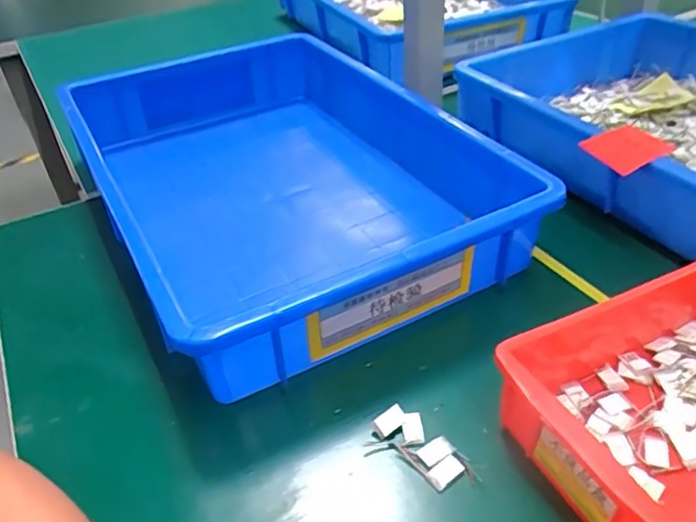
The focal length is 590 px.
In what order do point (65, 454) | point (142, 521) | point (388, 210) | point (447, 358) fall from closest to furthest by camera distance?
point (142, 521), point (65, 454), point (447, 358), point (388, 210)

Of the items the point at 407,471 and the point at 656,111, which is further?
the point at 656,111

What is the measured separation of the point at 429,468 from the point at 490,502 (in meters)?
0.037

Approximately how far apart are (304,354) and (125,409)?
0.117 meters

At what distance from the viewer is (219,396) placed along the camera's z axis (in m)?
0.358

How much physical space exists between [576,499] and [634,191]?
25.2 cm

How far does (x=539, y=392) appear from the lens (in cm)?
30.9

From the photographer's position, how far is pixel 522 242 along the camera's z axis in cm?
42.0

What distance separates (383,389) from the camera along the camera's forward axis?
14.81 inches

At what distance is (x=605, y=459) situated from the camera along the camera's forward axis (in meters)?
0.308

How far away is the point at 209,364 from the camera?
1.069 feet

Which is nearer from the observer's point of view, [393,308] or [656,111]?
[393,308]

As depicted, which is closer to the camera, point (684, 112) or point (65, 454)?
point (65, 454)

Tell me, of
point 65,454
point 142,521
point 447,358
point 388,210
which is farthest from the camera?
point 388,210

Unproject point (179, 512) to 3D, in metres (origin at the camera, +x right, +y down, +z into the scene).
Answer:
(-0.091, 0.136, 0.319)

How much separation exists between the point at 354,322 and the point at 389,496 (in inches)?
4.31

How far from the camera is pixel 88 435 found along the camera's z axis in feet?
1.176

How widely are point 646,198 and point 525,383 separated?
0.733 ft

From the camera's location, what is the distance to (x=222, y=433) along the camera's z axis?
0.357 meters

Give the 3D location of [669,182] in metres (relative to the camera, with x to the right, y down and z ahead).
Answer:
(0.227, -0.056, 0.419)

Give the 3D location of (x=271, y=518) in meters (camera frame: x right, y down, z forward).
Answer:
(-0.041, 0.137, 0.314)

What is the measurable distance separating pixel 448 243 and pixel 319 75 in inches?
13.93

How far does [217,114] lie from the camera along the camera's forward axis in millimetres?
616
